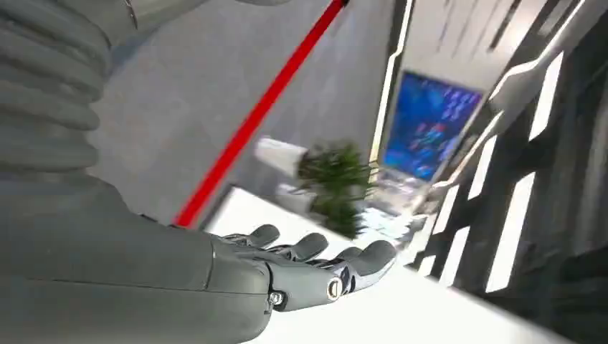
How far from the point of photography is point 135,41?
1435 millimetres

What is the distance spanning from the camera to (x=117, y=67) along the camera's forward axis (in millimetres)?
1401
